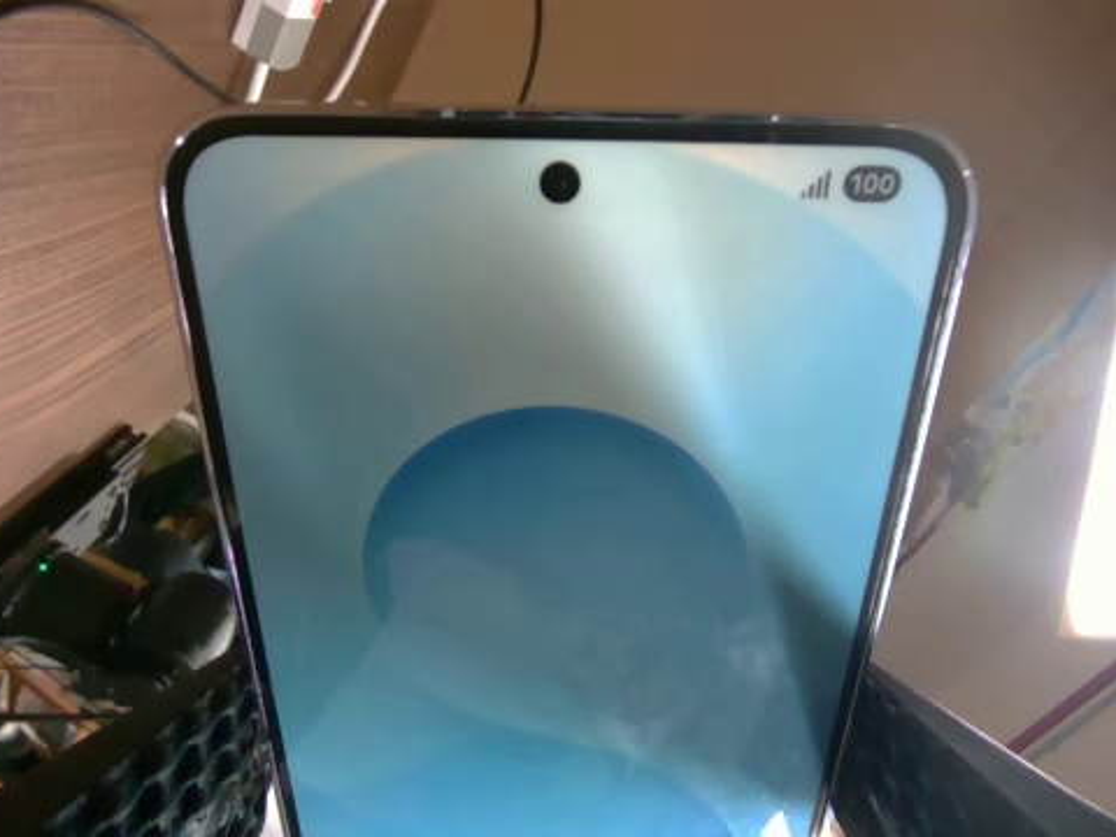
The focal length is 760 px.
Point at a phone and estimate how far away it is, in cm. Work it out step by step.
Position in the image: (568, 328)
Edge pixels: (215, 474), (912, 474)
Apparent size = 912 − 215 = 697 px
Physical size ≈ 7.3 cm
Distance from the camera = focal length × physical size / apparent size = 760 × 7.3 / 697 = 8.0 cm
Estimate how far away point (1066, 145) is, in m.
0.787
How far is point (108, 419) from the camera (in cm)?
55.0
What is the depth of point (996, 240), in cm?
83.6
